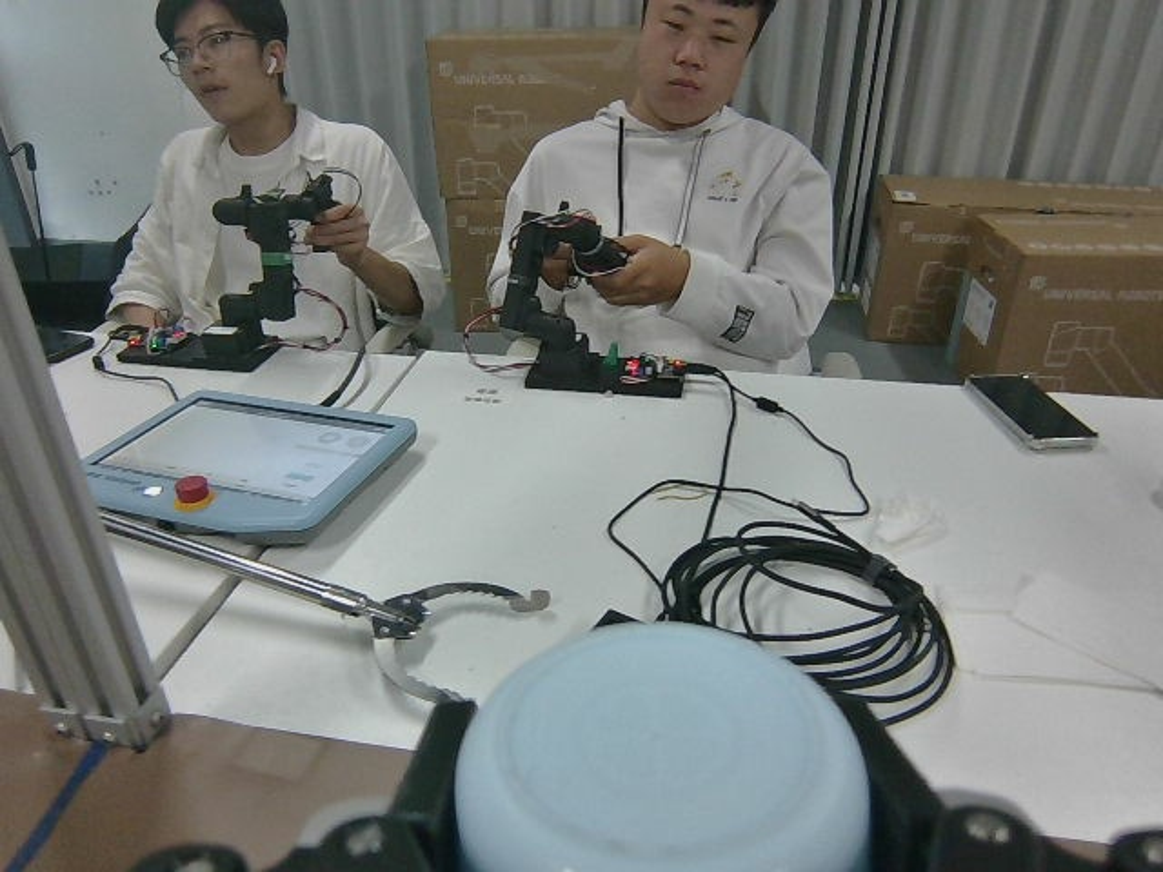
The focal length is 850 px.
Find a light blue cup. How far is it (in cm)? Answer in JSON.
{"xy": [647, 745], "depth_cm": 12.1}
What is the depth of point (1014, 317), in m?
2.383
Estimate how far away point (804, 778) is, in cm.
11.5
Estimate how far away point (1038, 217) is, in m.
2.585
